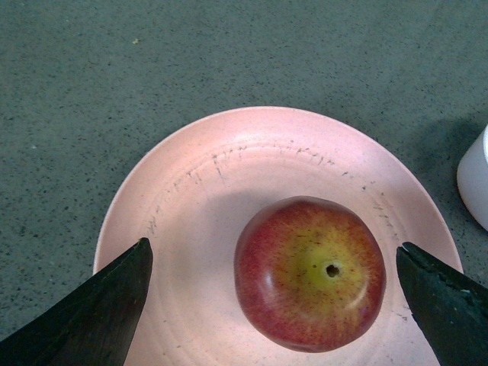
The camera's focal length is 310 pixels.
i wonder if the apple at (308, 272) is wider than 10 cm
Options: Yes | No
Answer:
No
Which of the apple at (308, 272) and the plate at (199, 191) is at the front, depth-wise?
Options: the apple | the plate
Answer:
the apple
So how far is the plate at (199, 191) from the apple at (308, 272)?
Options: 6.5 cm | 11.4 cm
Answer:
11.4 cm
